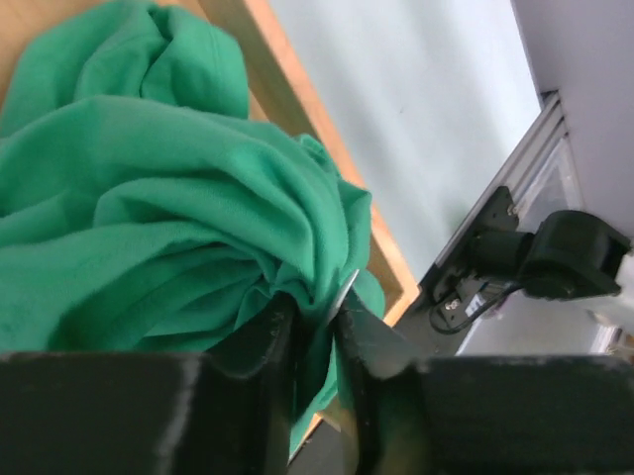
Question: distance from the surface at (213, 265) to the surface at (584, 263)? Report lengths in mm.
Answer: 361

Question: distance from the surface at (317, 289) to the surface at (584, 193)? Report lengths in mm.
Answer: 749

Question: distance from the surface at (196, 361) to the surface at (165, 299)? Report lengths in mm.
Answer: 114

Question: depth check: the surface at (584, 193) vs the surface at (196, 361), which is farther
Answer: surface at (584, 193)

